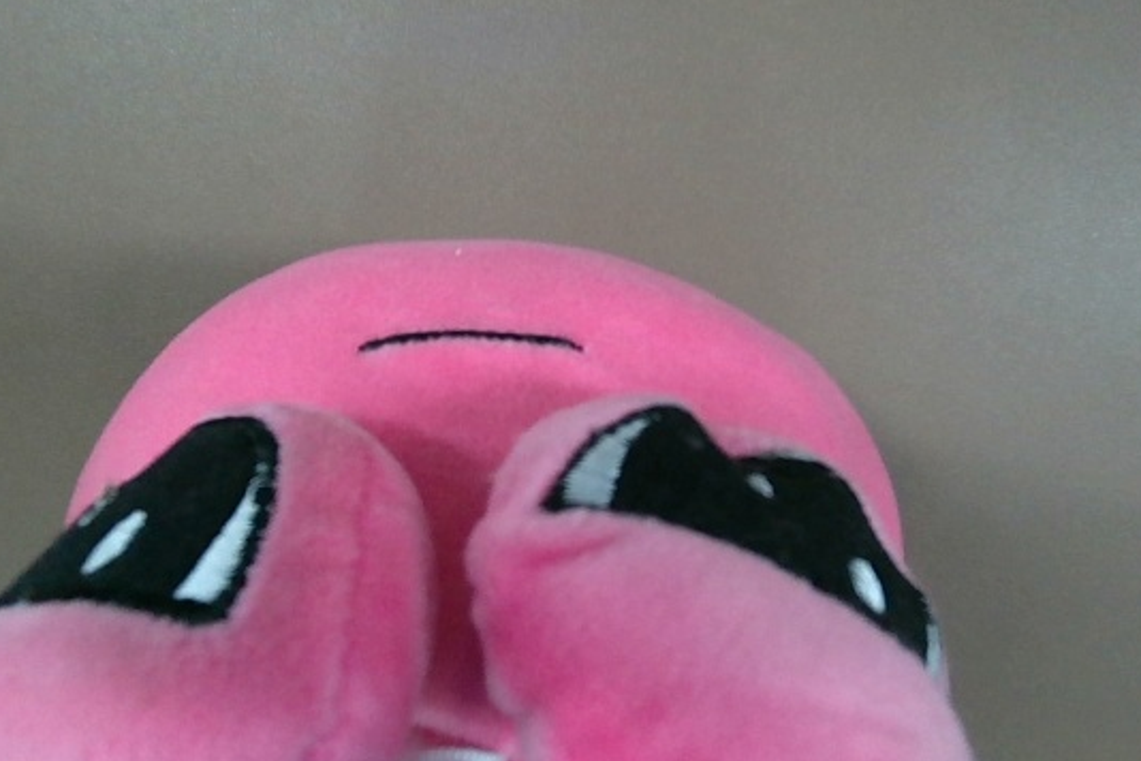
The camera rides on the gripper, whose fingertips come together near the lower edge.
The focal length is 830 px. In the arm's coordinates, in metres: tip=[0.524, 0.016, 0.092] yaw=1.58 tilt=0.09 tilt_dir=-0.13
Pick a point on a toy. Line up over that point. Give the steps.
Toy: pixel (496, 670)
Going straight down, the gripper lands at: (506, 740)
Offset right in the picture ~ 0.005 m
Offset up in the picture ~ 0.053 m
Picture right, in the arm's axes = (cos(yaw), sin(yaw)) = (cos(1.58), sin(1.58)) = (-0.009, 1.000)
Picture up, in the arm's axes = (-sin(yaw), cos(yaw)) = (-1.000, -0.009)
Move = offset right * picture right + offset up * picture up = 0.005 * (-0.009, 1.000) + 0.053 * (-1.000, -0.009) = (-0.053, 0.005) m
Target = tip + move = (0.524, 0.016) + (-0.053, 0.005) = (0.471, 0.021) m
Distance to move = sqrt((-0.053)**2 + 0.005**2) = 0.053 m
Lined up before moving (within 0.02 m)? 0.053 >= 0.02, so no
